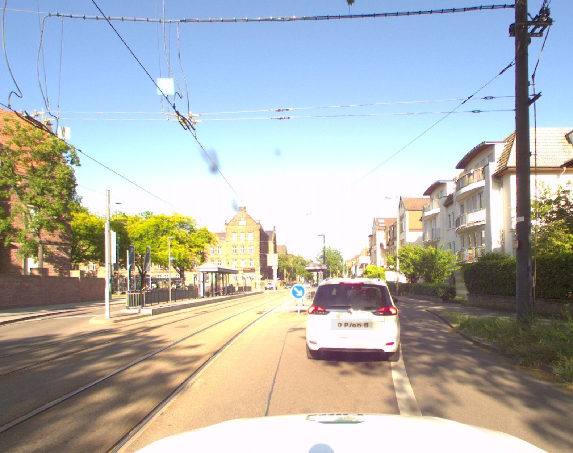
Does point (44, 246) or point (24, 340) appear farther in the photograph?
point (44, 246)

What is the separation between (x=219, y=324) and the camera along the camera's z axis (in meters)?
13.4

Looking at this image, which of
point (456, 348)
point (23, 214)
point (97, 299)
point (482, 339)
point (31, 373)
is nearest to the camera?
point (31, 373)

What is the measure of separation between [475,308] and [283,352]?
12485 millimetres

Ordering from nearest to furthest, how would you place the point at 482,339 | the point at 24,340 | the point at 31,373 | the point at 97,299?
the point at 31,373 → the point at 482,339 → the point at 24,340 → the point at 97,299

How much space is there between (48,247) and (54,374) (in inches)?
1563

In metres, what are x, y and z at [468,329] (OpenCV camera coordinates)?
(5.36, 2.94, 9.41)

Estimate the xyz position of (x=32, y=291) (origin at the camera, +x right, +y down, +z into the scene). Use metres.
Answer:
(-17.18, 4.64, 26.15)

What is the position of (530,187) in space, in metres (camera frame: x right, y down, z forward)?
(6.03, -0.95, 8.18)

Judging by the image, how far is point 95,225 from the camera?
59249mm

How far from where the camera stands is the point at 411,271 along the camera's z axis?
32.4 m

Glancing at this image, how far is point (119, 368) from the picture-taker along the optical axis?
22.2 ft

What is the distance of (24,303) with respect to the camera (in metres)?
25.2

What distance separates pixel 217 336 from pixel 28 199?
33.2 m

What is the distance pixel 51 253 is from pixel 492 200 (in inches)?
1525

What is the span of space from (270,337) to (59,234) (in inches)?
1564

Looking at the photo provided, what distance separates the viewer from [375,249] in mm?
67979

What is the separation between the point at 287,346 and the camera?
26.5 ft

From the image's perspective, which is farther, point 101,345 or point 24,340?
point 24,340

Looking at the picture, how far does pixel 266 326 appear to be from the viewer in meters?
12.1

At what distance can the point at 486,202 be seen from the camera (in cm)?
2423

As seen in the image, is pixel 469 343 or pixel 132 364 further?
pixel 469 343

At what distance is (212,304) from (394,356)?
22.3m
